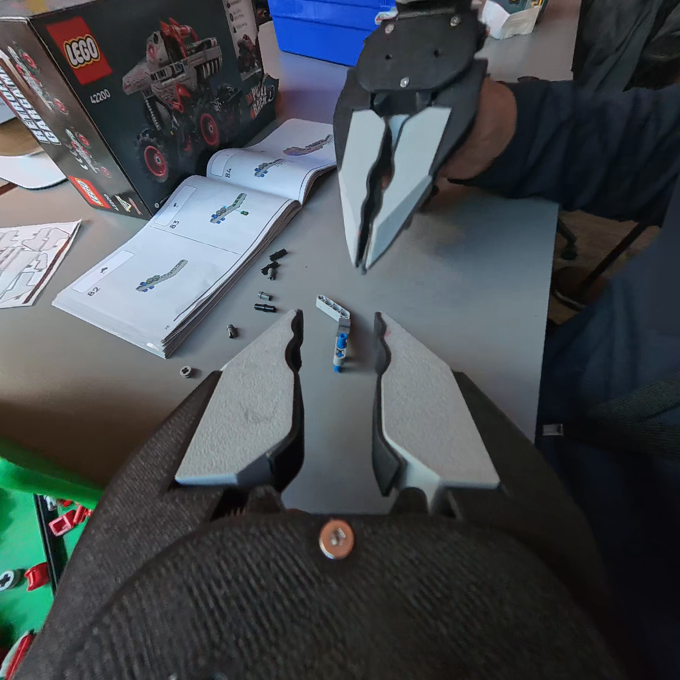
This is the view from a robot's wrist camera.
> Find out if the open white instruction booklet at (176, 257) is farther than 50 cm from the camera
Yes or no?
no
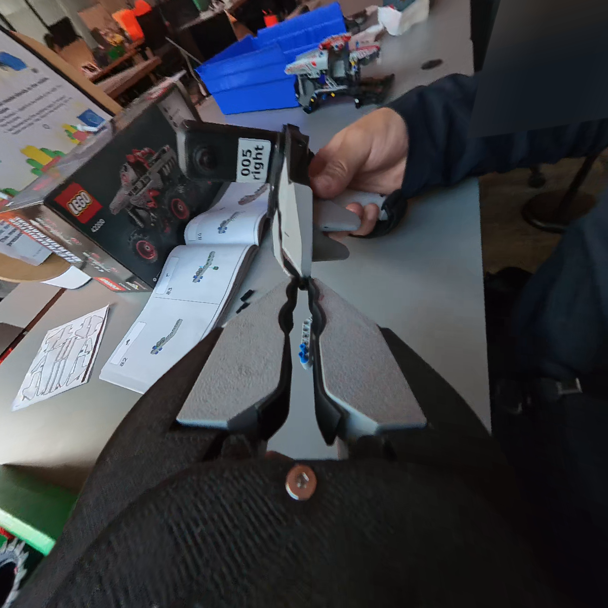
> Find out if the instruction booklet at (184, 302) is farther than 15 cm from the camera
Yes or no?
yes
